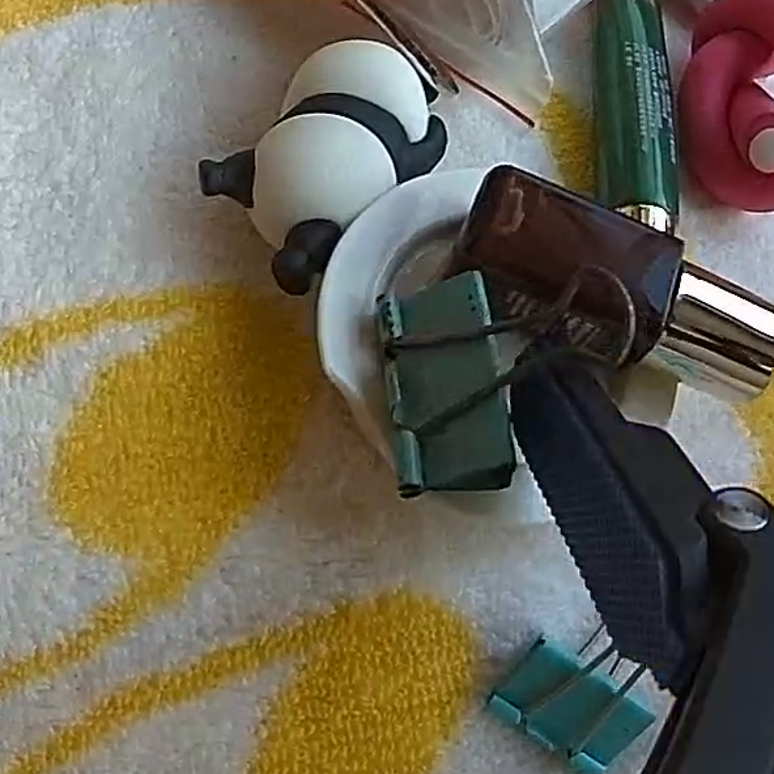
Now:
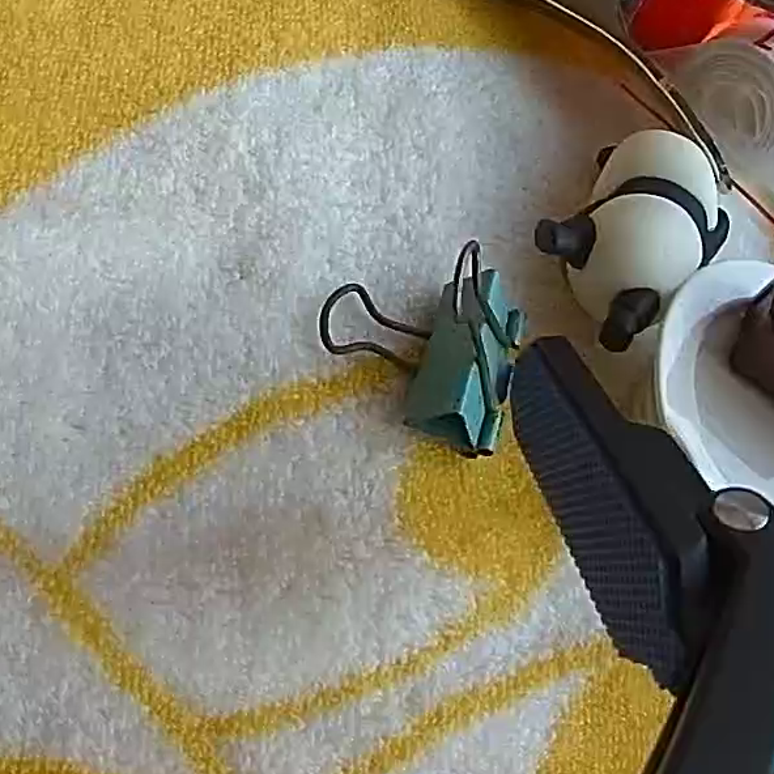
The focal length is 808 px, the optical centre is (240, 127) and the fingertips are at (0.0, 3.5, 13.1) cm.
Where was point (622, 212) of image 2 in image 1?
[286, 138]
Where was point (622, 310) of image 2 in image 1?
[293, 248]
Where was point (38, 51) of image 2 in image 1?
out of view
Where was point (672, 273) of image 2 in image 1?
[352, 197]
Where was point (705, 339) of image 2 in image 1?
[399, 267]
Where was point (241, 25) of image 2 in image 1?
out of view
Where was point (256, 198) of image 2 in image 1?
out of view
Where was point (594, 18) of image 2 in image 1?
out of view
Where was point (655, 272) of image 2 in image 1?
[329, 199]
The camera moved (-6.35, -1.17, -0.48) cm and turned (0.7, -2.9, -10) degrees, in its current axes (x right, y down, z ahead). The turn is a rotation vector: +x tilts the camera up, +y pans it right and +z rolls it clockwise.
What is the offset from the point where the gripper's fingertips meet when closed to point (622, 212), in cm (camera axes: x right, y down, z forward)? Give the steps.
Same point in image 1: (286, 138)
Lens distortion: too large to triangulate
Estimated depth ≈ 15.1 cm
Right of the camera ≈ 7.8 cm
Down from the camera ≈ 1.7 cm
From the fingertips = (right, down, depth) - fingertips = (7.8, 1.7, 15.1) - (0.0, 3.5, 13.1) = (7.8, -1.8, 2.0) cm
Between the fingers? no
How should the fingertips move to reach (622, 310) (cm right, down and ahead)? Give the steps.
Same point in image 1: (293, 248)
Lens distortion: too large to triangulate
Estimated depth ≈ 14.4 cm
Right of the camera ≈ 7.5 cm
Down from the camera ≈ 3.6 cm
From the fingertips = (right, down, depth) - fingertips = (7.5, 3.6, 14.4) - (0.0, 3.5, 13.1) = (7.5, 0.1, 1.3) cm
Between the fingers? no
